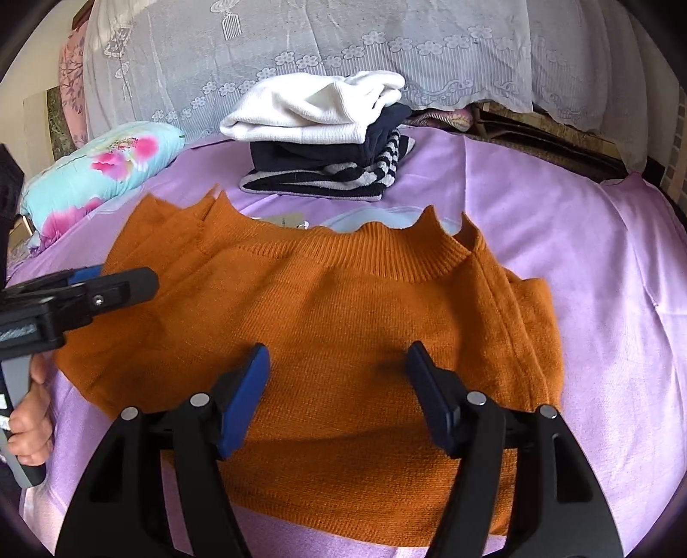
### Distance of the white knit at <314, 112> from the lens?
226 millimetres

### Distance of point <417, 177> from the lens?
315 millimetres

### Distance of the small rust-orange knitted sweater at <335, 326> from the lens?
137 millimetres

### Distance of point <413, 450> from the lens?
87 millimetres

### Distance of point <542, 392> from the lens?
89 millimetres

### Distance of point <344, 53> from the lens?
426 millimetres

